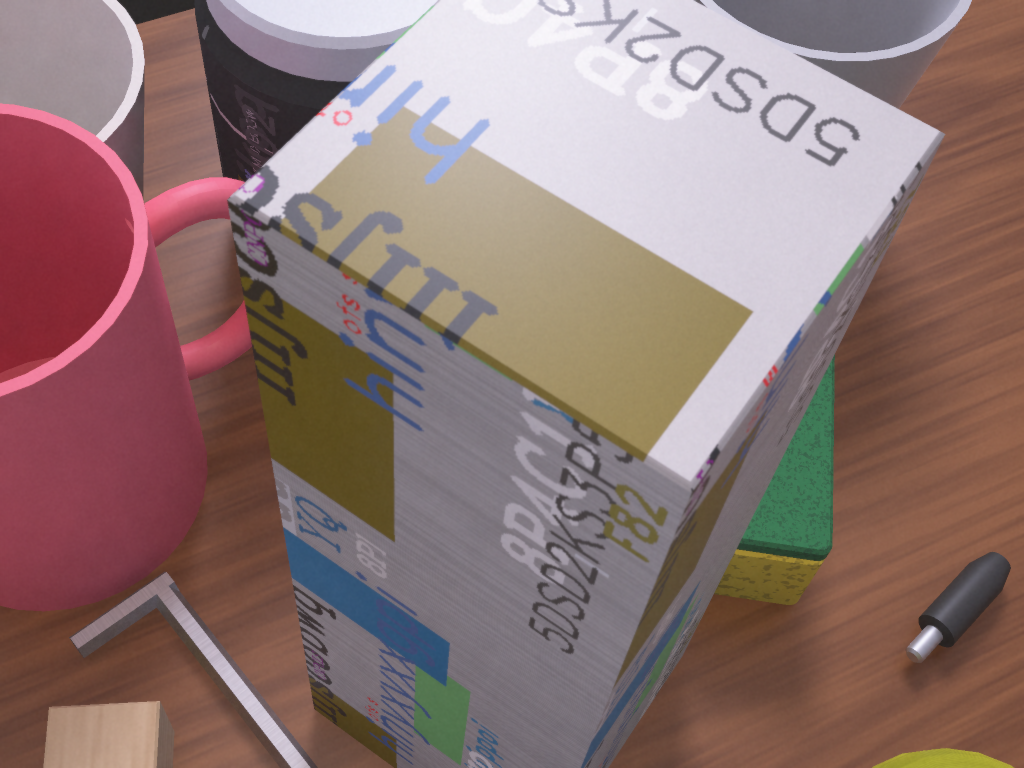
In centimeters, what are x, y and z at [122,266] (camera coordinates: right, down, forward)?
(-10.1, -3.0, 36.0)

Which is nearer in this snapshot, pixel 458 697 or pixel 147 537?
pixel 458 697

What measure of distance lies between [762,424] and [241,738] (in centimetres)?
21.3

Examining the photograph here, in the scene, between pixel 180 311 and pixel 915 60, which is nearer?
pixel 915 60

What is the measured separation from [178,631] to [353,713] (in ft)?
0.192

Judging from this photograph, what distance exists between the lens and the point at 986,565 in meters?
0.389

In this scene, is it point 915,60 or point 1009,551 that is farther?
point 1009,551

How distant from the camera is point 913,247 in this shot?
460 millimetres

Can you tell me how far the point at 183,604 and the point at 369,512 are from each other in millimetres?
156

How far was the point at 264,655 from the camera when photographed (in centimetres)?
37.3

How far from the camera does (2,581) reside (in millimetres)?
358

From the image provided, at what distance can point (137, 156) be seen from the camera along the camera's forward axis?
391 mm

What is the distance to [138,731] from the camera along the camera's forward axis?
1.097 ft

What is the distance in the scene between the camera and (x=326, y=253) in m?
0.178

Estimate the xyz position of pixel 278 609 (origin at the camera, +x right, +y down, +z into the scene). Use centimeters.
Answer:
(-6.4, 6.2, 38.0)

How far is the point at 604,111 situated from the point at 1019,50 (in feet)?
1.214

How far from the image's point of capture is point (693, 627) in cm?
34.7

